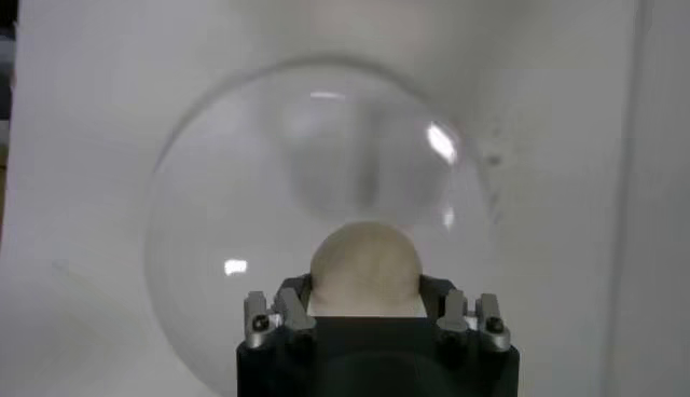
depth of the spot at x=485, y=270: 363 millimeters
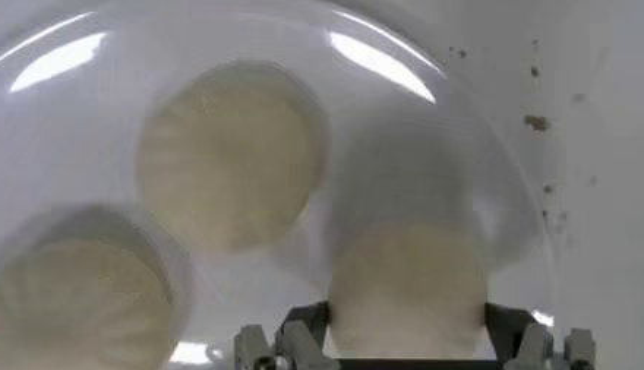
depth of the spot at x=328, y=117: 257 millimeters
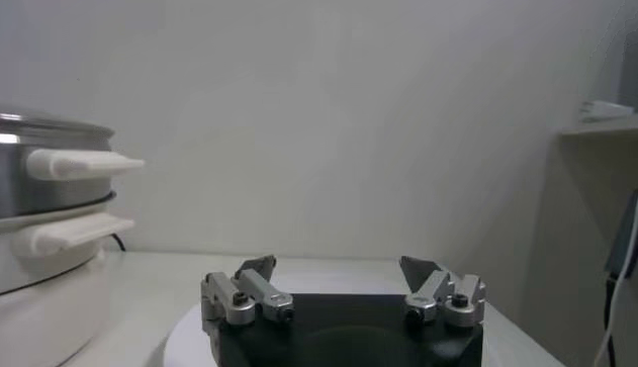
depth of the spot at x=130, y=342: 352 millimeters
